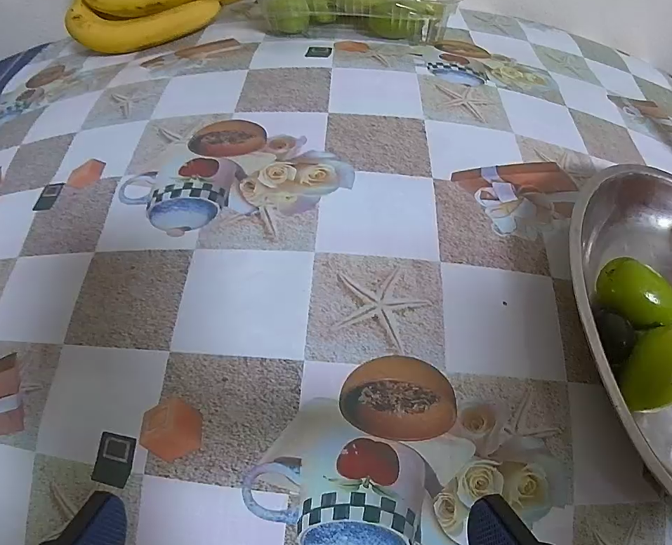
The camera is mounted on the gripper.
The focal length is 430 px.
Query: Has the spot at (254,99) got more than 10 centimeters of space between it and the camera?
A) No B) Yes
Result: B
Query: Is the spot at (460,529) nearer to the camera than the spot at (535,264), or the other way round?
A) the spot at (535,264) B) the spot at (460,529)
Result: B
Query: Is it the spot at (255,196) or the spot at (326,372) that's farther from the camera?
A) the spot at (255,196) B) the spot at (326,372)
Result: A
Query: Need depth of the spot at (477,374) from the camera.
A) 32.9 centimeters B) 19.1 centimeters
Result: B
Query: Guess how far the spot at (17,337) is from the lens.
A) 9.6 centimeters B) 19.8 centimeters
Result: B
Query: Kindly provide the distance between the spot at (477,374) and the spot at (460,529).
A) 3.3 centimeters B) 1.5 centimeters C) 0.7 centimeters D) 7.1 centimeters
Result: D
